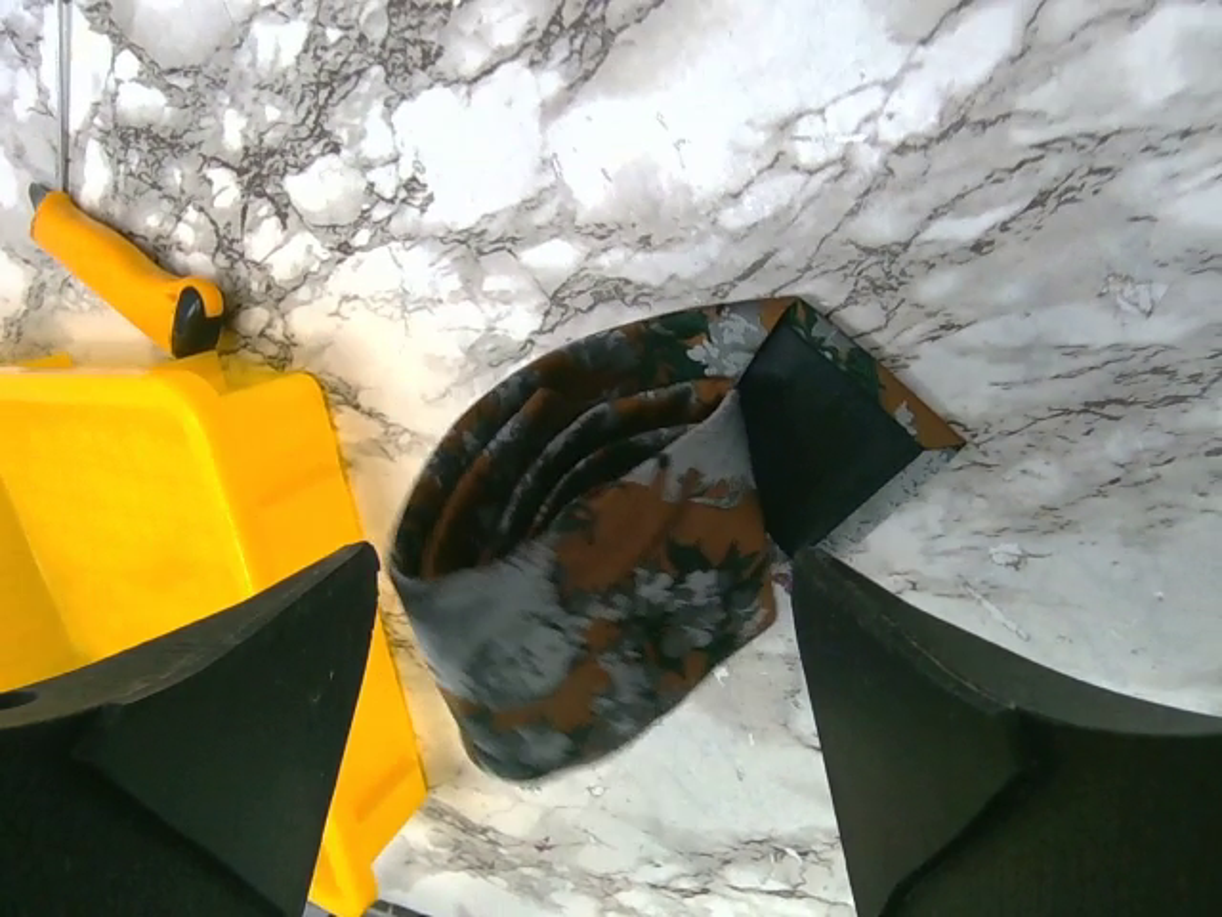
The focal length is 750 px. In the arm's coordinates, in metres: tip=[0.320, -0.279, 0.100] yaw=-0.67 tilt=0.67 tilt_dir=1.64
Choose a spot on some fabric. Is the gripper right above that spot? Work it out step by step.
Fabric: at (583, 558)
Where the gripper would land: (640, 513)
Gap right in the picture ≈ -0.008 m
Gap up in the picture ≈ -0.008 m
Picture right, in the arm's axes = (cos(yaw), sin(yaw)) = (cos(-0.67), sin(-0.67)) = (0.784, -0.621)
Picture up, in the arm's axes = (-sin(yaw), cos(yaw)) = (0.621, 0.784)
Move = gap right * picture right + gap up * picture up = -0.008 * (0.784, -0.621) + (-0.008) * (0.621, 0.784) = (-0.011, -0.001) m
Target = tip + move = (0.320, -0.279) + (-0.011, -0.001) = (0.309, -0.280) m
Length of the move = sqrt((-0.011)^2 + (-0.001)^2) = 0.011 m
Lined up (within 0.02 m)? 0.011 < 0.02, so yes
